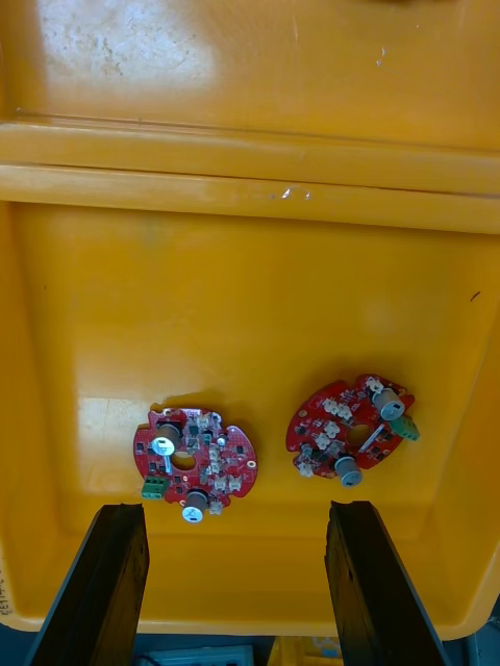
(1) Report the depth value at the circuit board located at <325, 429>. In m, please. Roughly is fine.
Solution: about 0.28 m
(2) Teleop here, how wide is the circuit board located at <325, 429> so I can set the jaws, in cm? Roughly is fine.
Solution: about 8 cm
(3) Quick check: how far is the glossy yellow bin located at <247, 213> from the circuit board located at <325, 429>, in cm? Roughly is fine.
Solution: about 17 cm
